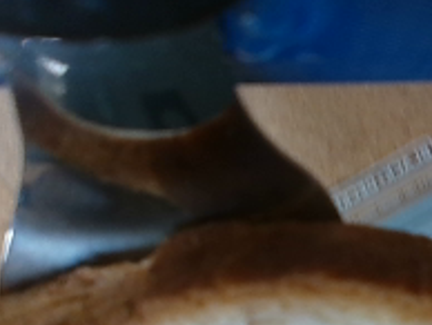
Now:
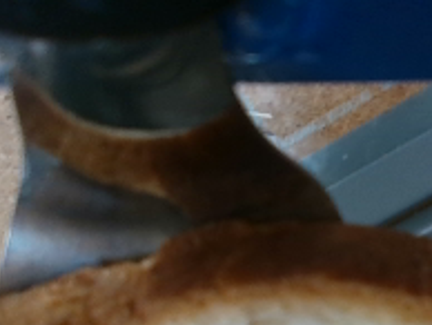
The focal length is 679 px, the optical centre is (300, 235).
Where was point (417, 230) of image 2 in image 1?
out of view
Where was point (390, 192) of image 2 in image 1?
out of view
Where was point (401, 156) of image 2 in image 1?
out of view
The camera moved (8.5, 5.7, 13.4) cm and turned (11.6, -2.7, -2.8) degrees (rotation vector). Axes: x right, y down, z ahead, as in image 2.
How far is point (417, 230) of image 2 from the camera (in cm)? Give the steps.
Same point in image 1: out of view, so can't triangulate
Depth by eye ≈ 15.0 cm
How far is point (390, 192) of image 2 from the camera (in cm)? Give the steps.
Same point in image 1: out of view, so can't triangulate
Depth by eye ≈ 15.8 cm
